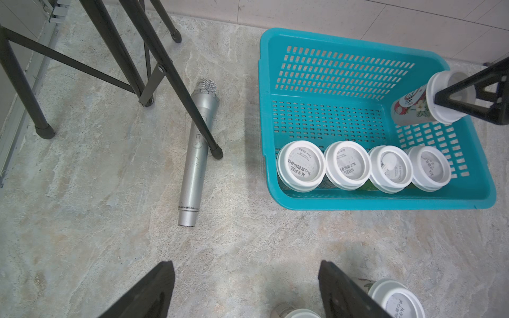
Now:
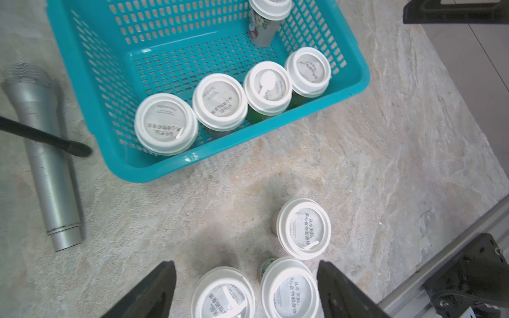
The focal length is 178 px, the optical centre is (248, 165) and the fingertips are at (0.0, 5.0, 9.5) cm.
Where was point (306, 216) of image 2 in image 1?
[399, 303]
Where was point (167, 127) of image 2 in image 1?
[301, 168]
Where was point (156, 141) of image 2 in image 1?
[292, 176]
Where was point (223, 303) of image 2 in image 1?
out of view
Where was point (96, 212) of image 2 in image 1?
[209, 206]
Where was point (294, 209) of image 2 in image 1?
[393, 290]
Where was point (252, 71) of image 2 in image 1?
[381, 150]
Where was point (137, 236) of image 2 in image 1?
[231, 241]
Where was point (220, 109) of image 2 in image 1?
[345, 170]
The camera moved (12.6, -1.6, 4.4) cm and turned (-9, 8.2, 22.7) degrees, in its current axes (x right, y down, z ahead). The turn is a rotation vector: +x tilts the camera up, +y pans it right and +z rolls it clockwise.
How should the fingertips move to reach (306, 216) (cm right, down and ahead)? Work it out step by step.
Same point in image 1: (399, 303)
Lens distortion: small
With the camera's turn undone = (399, 303) rotated by (9, -8.2, -22.7) degrees = (380, 202)
Disparity in x = 380 - 306 = 74 px
Pixels from centre = 380 - 248 = 132 px
Depth = (focal length * move right - pixels from centre * move ahead) / disparity = (178 * 12.6 - 132 * 4.4) / 74 = (2242.8 - 580.8) / 74 = 1662 / 74 = 22.5 cm
Right of the camera ≈ 7.3 cm
Down from the camera ≈ 6.1 cm
Offset = (right, down, depth) - fingertips = (7.3, 6.1, 22.5) - (0.0, 5.0, 9.5) = (7.3, 1.1, 13.0) cm
Would closing now pinch that exact spot? no
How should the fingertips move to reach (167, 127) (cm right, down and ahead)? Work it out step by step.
Same point in image 1: (301, 168)
Lens distortion: small
With the camera's turn undone = (301, 168) rotated by (9, -8.2, -22.7) degrees = (267, 125)
Disparity in x = 267 - 167 = 100 px
Pixels from centre = 267 - 248 = 19 px
Depth = (focal length * move right - pixels from centre * move ahead) / disparity = (178 * 12.6 - 19 * 4.4) / 100 = (2242.8 - 83.6) / 100 = 2159.2 / 100 = 21.6 cm
Right of the camera ≈ -9.7 cm
Down from the camera ≈ -4.3 cm
Offset = (right, down, depth) - fingertips = (-9.7, -4.3, 21.6) - (0.0, 5.0, 9.5) = (-9.7, -9.3, 12.1) cm
Would closing now pinch that exact spot? no
